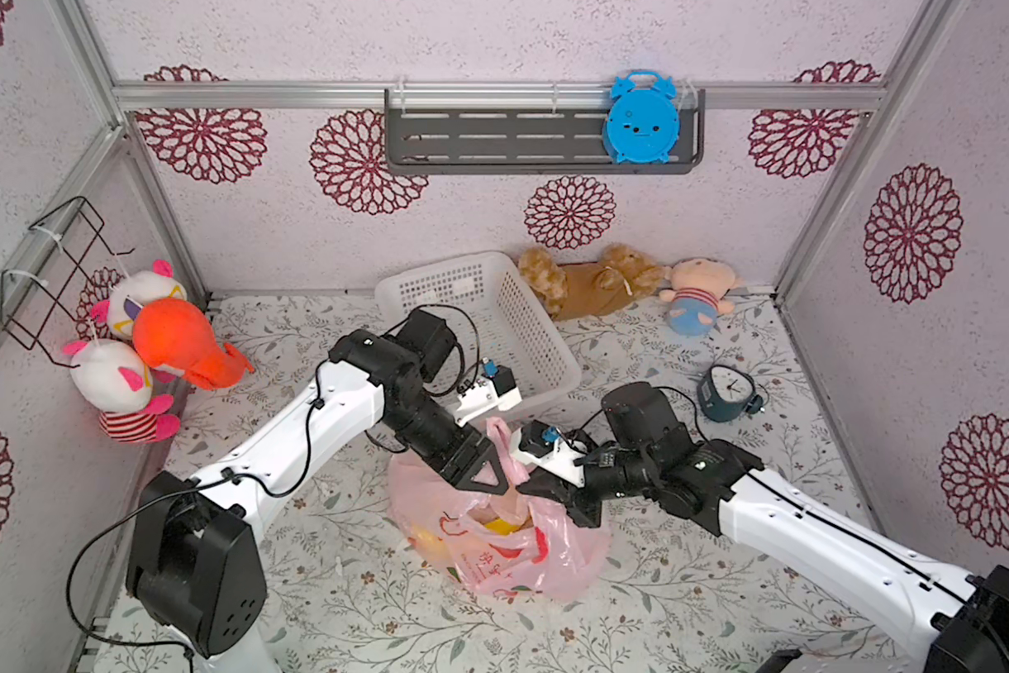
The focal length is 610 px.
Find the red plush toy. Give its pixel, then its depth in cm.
(182, 336), 89.4 cm
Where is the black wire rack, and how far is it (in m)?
(40, 290), 0.764 m
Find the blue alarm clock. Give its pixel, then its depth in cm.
(642, 112), 91.7 cm
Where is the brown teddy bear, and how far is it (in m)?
(611, 284), 1.091 m
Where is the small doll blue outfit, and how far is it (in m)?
(697, 294), 1.142 m
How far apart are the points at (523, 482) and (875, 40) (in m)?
0.832
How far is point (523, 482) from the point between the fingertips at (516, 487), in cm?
2.5
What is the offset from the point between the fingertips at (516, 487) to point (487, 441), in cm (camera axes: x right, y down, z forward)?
-3.8, -6.8, -7.5
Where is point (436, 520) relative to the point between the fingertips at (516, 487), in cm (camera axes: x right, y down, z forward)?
-10.0, 4.5, 1.2
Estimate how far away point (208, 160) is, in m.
1.050
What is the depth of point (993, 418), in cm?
79.5
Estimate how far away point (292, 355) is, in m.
1.136
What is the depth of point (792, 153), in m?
1.052
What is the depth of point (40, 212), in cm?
81.4
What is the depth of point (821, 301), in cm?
118.7
